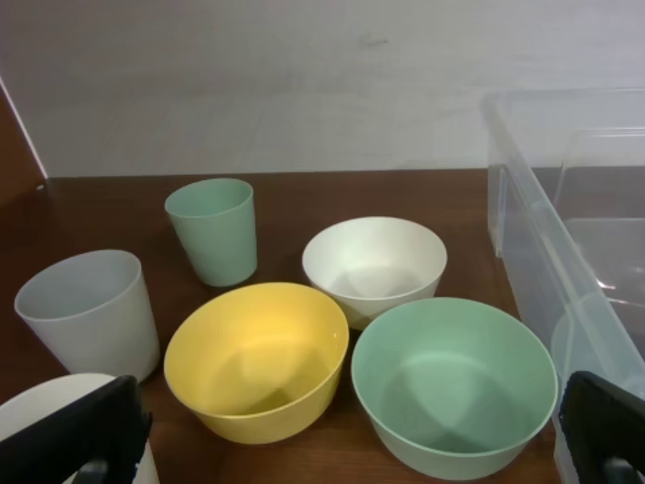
### Is the width of the container at (x=454, y=378) above 5cm? Answer yes or no.
Yes.

### the depth at the container at (x=454, y=378)?
30.5cm.

### What's the straight distance from the yellow bowl at (x=260, y=343) over to the container at (x=454, y=378)?
14.1cm.

### What's the camera depth reading for the yellow bowl?
31.5cm.

